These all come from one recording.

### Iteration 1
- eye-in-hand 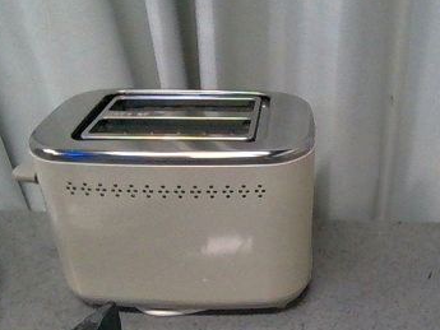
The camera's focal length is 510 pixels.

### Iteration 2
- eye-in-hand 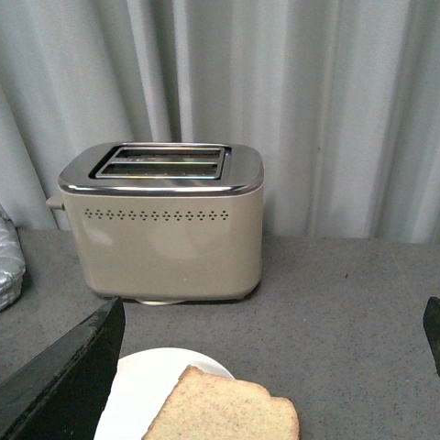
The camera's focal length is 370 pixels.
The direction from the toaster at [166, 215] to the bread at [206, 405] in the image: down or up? down
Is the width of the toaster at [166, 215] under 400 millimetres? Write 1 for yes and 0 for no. 1
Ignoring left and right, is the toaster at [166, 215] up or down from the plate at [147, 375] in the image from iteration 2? up
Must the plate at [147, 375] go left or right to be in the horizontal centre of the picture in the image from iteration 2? right
